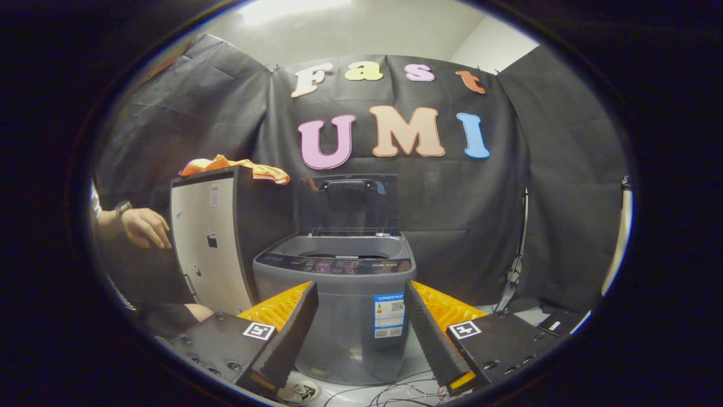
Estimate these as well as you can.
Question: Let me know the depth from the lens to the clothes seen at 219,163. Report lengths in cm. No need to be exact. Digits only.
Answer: 33

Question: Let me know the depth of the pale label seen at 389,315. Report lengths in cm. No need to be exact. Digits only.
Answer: 30

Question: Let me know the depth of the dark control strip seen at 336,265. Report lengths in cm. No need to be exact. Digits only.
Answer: 35

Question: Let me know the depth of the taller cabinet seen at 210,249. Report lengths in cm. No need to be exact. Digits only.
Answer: 33

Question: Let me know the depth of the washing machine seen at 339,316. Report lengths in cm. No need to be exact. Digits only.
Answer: 30

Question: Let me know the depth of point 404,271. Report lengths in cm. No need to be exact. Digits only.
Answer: 31

